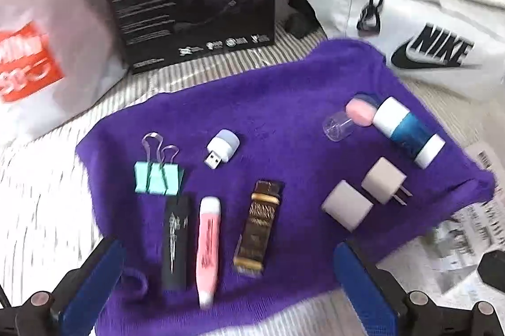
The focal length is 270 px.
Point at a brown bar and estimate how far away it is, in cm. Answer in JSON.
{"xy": [256, 228], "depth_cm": 20.5}
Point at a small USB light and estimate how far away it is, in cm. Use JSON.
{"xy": [221, 149], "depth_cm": 23.9}
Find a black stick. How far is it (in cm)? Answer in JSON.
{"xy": [177, 244], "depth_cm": 20.2}
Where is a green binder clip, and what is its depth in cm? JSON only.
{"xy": [158, 170], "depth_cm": 23.3}
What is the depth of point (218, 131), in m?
0.274
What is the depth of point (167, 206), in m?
0.221
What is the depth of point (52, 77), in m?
0.236
